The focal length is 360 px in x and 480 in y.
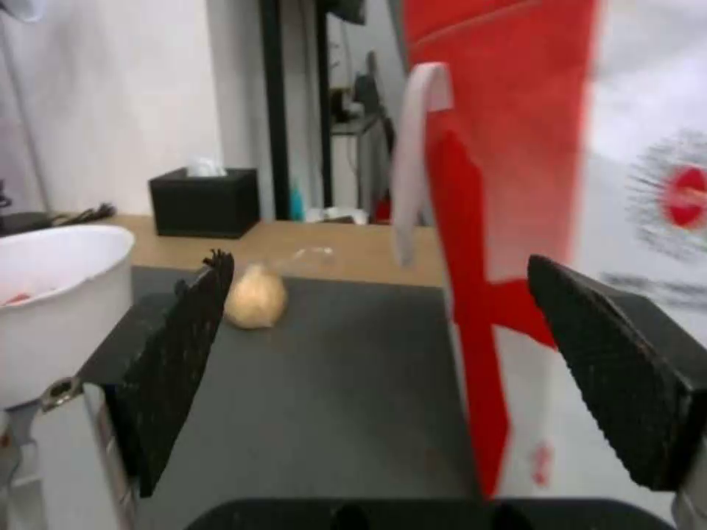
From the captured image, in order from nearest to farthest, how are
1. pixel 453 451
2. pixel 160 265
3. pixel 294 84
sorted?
1. pixel 453 451
2. pixel 160 265
3. pixel 294 84

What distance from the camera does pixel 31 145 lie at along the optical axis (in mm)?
924

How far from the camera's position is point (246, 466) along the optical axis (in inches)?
12.31

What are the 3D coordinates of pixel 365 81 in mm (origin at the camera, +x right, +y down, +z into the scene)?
(79, -938, 2468)

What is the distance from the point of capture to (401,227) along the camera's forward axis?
27.1 cm

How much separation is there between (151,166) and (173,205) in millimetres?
198

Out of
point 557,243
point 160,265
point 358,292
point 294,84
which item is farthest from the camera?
point 294,84

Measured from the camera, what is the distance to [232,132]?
0.901 metres

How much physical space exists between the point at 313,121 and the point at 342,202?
59.4 centimetres

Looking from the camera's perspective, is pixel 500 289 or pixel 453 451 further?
pixel 453 451

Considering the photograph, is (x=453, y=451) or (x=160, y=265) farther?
(x=160, y=265)

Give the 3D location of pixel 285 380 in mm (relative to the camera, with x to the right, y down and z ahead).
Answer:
(-77, 99, 399)

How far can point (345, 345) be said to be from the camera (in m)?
0.448

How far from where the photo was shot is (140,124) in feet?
2.849

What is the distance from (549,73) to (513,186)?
0.148 ft

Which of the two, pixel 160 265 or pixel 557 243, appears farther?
pixel 160 265

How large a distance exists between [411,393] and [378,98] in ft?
8.007

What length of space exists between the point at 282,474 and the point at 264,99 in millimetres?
909

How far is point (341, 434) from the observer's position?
1.104ft

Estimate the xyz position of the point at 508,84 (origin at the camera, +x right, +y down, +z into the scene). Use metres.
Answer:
(0.085, -0.073, 0.195)

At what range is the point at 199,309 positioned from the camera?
0.099m

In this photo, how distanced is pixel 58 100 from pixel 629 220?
116.7 cm

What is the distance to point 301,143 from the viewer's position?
4.095 ft
